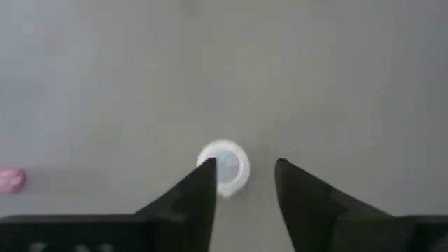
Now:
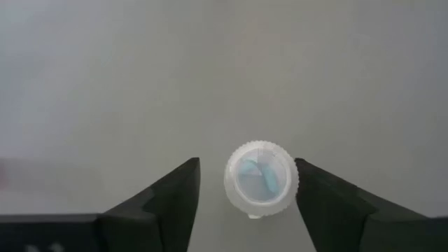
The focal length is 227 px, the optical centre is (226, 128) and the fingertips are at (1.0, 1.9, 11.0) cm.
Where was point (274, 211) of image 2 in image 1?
[236, 188]
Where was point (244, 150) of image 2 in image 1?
[210, 147]
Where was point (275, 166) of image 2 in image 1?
[231, 155]
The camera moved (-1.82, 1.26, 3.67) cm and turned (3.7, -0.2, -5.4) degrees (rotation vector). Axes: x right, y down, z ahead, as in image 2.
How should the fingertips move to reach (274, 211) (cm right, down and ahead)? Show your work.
In image 1: (236, 188)
Lens distortion: small
With the camera's turn undone = (236, 188) rotated by (-3.7, 0.2, 5.4) degrees = (230, 205)
Parallax in x = 230 - 274 = -44 px
Pixels from centre = 230 - 226 = 4 px
Depth = (focal length * move right - pixels from centre * move ahead) / parallax = (227 * (-1.82) - 4 * 3.67) / (-44) = (-413.14 - 14.68) / (-44) = -427.82 / (-44) = 9.7 cm
Right of the camera = (x - centre x) * depth / focal length = (274 - 226) * 9.7 / 227 = 2.1 cm
Down from the camera = (y - centre y) * depth / focal length = (211 - 128) * 9.7 / 227 = 3.5 cm
Offset = (right, down, depth) - fingertips = (2.1, 3.5, 9.7) - (1.0, 1.9, 11.0) = (1.1, 1.6, -1.3) cm
Would closing now pinch that exact spot? maybe
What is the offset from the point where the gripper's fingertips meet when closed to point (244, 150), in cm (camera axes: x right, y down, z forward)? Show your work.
In image 1: (210, 147)
Lens distortion: small
With the camera's turn undone = (210, 147) rotated by (-3.7, 0.2, 5.4) degrees = (208, 160)
Parallax in x = 208 - 244 = -36 px
Pixels from centre = 208 - 226 = -18 px
Depth = (focal length * move right - pixels from centre * move ahead) / parallax = (227 * (-1.82) - (-18) * 3.67) / (-36) = (-413.14 - (-66.06)) / (-36) = -347.08 / (-36) = 9.6 cm
Right of the camera = (x - centre x) * depth / focal length = (244 - 226) * 9.6 / 227 = 0.8 cm
Down from the camera = (y - centre y) * depth / focal length = (150 - 128) * 9.6 / 227 = 0.9 cm
Offset = (right, down, depth) - fingertips = (0.8, 0.9, 9.6) - (1.0, 1.9, 11.0) = (-0.2, -1.0, -1.4) cm
Would closing now pinch that exact spot? maybe
